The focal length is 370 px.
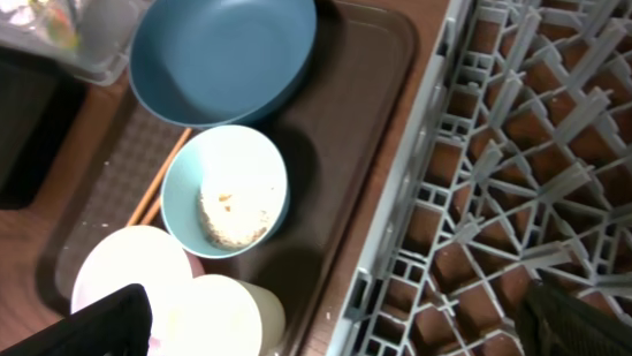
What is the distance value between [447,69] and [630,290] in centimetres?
19.9

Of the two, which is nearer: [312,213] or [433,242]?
[433,242]

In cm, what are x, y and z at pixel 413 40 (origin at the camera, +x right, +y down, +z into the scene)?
(9.9, -13.8, 37.1)

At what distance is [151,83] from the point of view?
1.299ft

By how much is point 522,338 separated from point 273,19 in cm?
40.4

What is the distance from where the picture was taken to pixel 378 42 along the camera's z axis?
385 mm

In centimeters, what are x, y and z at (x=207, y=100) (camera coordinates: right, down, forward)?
(-11.8, -8.4, 41.1)

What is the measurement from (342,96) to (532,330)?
0.315 metres

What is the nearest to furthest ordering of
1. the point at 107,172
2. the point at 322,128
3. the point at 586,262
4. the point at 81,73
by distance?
the point at 586,262 < the point at 322,128 < the point at 107,172 < the point at 81,73

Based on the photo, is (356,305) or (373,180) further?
(373,180)

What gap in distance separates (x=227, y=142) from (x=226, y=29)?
0.161 meters

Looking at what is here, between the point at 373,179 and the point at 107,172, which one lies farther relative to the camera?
the point at 107,172

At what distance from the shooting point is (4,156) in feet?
1.544

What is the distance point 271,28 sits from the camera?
42.0cm

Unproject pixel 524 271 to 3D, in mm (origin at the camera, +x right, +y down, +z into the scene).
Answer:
(168, 75, 294)

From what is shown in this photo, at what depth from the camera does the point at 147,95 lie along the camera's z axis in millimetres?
382

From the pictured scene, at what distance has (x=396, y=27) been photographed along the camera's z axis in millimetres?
381

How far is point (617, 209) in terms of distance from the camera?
0.273 m

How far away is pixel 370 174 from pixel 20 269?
400 mm

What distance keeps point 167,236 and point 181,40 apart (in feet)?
0.758

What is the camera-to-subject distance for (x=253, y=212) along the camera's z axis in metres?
0.352

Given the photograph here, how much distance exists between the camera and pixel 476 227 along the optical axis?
294 mm

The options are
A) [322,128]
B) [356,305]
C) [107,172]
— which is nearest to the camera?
[356,305]
